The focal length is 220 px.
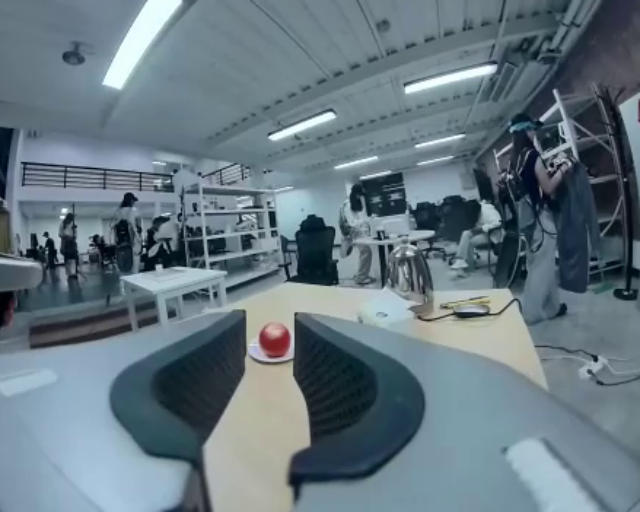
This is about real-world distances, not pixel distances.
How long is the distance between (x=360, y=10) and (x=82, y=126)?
383.2cm

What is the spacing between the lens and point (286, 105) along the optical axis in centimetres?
259.5

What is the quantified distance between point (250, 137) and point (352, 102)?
202.5 centimetres

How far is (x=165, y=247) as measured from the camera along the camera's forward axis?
3.237m

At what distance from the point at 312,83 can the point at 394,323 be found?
2969mm

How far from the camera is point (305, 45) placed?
161.1cm

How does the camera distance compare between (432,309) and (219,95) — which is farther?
(219,95)

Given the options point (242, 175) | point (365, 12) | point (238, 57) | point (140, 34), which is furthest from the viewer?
point (242, 175)

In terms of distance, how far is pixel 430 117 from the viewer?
12.290ft

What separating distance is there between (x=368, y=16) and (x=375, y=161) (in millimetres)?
3747

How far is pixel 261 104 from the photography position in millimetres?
2575

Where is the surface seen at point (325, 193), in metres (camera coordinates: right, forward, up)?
(0.174, 5.349, 1.538)

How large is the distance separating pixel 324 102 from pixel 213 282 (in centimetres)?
302.4

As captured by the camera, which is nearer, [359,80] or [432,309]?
[432,309]

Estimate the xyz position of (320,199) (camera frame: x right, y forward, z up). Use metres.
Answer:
(0.025, 5.415, 1.409)

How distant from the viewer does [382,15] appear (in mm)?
1310

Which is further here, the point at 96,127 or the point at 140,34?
the point at 96,127

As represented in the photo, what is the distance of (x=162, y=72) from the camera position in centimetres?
139.6

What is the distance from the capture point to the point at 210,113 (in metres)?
2.483

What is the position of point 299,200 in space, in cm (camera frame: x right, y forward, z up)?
(-51.1, 561.2, 143.6)

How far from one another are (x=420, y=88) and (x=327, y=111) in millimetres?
1243

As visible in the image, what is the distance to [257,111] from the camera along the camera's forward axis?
8.725 feet

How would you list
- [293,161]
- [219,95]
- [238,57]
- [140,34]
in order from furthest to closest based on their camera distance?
[293,161], [219,95], [238,57], [140,34]
